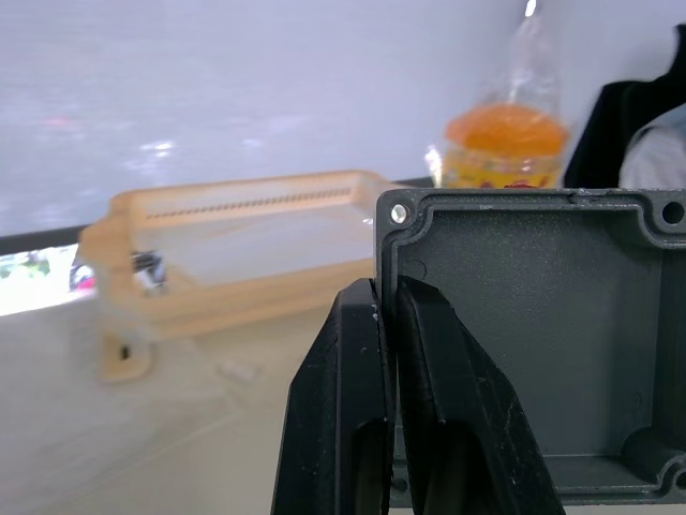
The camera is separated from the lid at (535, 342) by 10.8 centimetres.
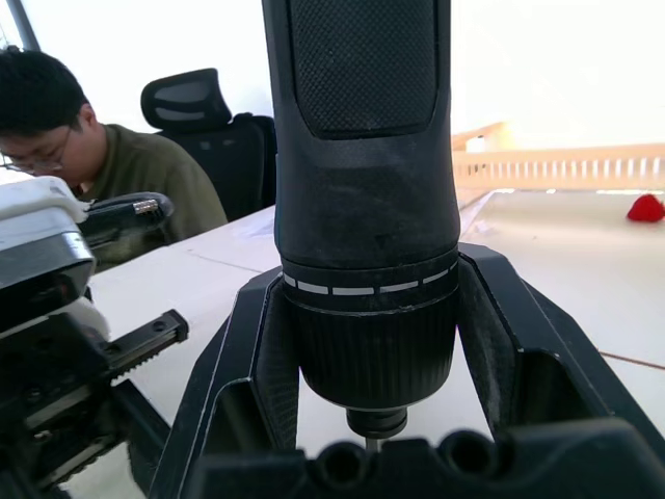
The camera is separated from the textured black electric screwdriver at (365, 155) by 6.9 centimetres.
